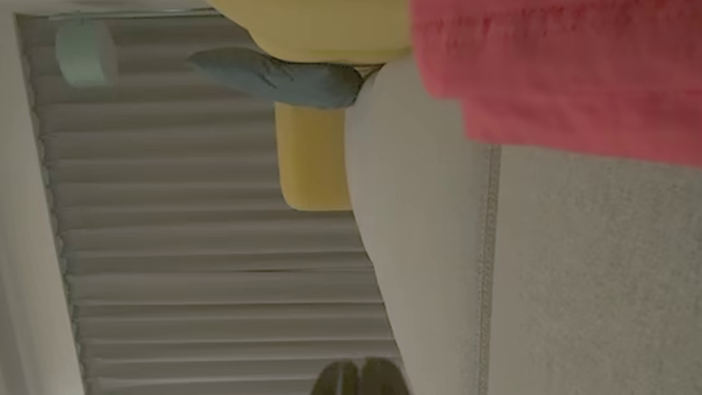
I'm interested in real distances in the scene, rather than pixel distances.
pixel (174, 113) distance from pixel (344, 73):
2.13 metres
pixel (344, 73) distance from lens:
1.93 metres
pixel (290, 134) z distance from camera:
2.91 metres
